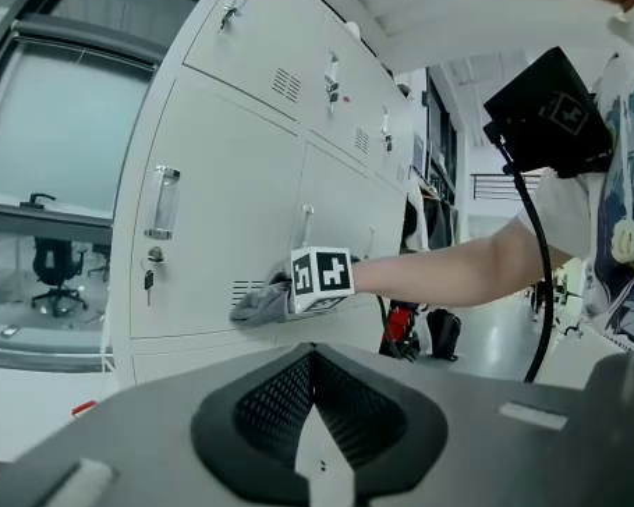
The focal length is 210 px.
**I'd like the distance from the camera to the cloth seen at (261, 301).**
37.9 cm

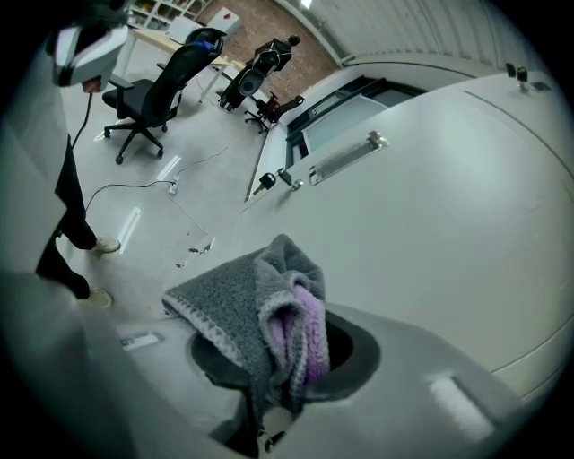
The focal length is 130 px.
**I'd like the distance from the camera to the spot at (178, 193).**
100.5 cm

